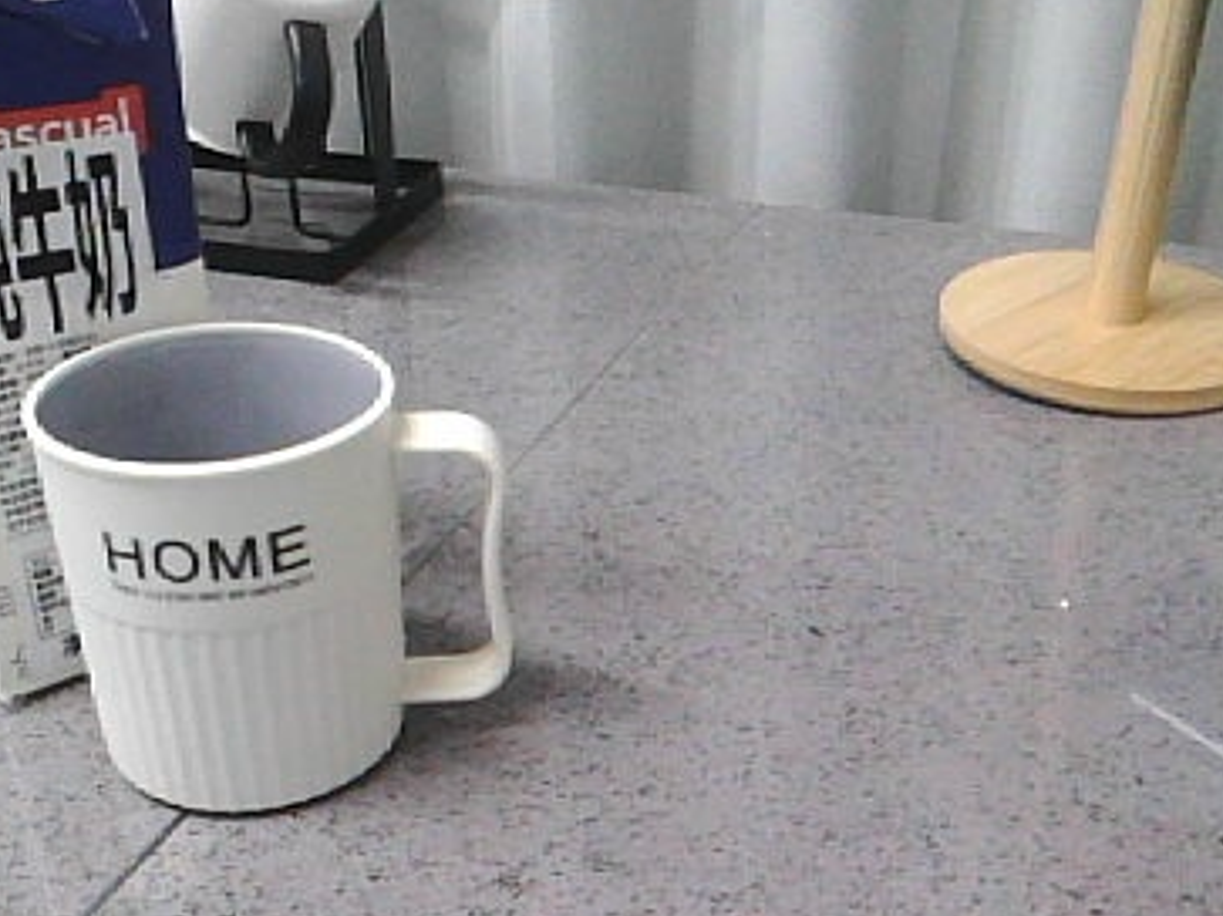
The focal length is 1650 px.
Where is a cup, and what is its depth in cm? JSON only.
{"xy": [186, 601], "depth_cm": 36.5}
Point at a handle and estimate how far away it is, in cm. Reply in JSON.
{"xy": [463, 675], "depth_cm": 42.4}
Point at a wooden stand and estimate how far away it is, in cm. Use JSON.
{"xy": [1110, 328], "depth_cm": 62.1}
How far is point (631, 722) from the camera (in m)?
0.433
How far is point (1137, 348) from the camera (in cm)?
60.7
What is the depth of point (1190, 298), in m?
0.646
